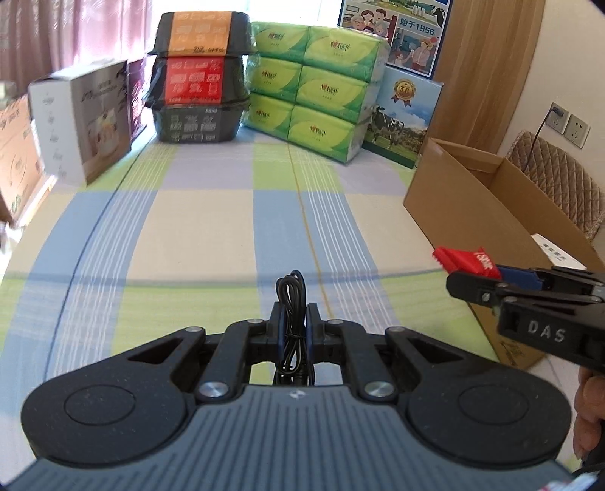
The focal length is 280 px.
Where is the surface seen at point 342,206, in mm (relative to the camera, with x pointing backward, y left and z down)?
(-422, -69, -52)

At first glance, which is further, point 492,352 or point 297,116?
point 297,116

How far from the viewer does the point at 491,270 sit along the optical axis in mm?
166

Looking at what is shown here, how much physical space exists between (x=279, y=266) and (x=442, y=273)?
0.729ft

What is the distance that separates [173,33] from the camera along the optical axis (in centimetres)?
34.2

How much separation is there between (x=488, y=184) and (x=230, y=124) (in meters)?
0.517

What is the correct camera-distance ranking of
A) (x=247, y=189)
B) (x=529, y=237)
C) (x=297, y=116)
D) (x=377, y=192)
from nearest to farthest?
(x=529, y=237) → (x=247, y=189) → (x=377, y=192) → (x=297, y=116)

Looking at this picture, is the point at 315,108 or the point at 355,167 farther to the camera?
the point at 355,167

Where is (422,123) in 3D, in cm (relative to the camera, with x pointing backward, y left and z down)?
(-50.4, -25.7, -24.0)

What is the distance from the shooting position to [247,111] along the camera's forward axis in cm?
56.1

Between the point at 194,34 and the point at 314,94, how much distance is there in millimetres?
244

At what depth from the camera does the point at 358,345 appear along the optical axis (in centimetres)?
8.3

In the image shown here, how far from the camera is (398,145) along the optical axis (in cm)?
55.6

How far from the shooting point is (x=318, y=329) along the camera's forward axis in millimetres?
104

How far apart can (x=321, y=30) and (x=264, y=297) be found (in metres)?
0.443

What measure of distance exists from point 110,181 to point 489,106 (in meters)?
1.030

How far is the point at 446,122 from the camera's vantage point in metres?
0.701

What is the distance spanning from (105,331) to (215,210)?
0.211 metres

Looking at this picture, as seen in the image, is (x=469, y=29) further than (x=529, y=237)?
Yes

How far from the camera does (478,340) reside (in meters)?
0.272

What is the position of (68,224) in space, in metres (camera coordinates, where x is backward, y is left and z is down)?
(-0.291, 0.313, -0.021)

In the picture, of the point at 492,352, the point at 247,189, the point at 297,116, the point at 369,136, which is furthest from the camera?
the point at 369,136

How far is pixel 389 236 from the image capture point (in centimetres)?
38.7
